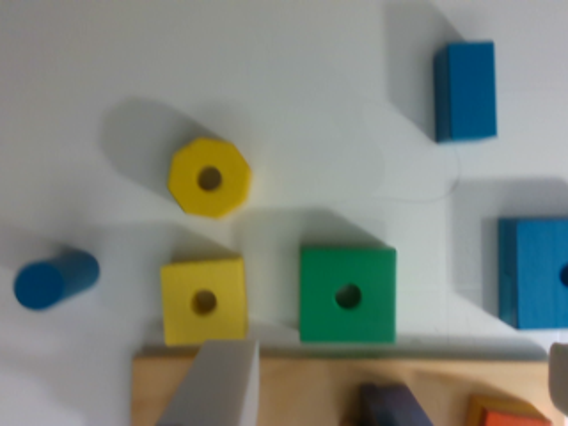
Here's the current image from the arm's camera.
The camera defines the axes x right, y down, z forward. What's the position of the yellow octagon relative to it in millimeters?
[-50, -26, 361]
